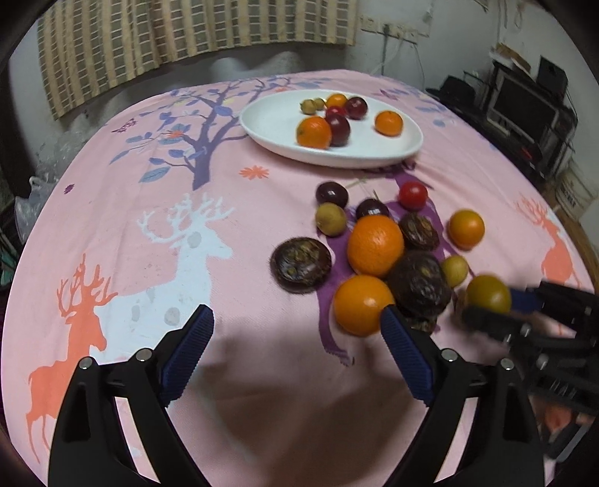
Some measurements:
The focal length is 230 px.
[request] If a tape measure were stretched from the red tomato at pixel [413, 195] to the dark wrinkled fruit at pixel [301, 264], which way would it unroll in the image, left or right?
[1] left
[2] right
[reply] [1]
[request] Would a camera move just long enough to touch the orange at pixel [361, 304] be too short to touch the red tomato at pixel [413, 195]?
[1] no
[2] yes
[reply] [2]
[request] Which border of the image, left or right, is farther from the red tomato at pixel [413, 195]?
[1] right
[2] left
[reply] [2]
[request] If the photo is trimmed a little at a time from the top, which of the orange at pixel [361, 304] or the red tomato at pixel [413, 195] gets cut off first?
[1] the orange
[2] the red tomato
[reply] [2]
